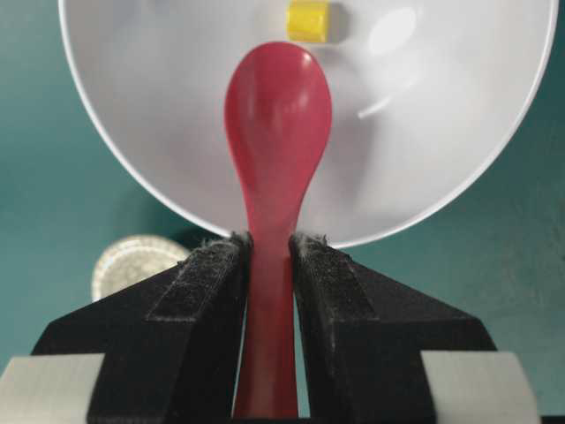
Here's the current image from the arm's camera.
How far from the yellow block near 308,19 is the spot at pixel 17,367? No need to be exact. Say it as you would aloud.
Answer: sixteen centimetres
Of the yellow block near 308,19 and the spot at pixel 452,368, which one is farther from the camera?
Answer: the yellow block near 308,19
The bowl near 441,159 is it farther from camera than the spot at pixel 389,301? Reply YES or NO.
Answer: YES
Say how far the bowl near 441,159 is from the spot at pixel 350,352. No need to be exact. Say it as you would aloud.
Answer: twelve centimetres
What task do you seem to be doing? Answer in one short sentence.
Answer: I seem to be using a spoon to scoop up or move something in a dish.
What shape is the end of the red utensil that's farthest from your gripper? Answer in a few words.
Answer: Rounded, like an oval
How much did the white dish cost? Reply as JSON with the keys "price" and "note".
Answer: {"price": null, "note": "The photo can't show what the dish cost."}
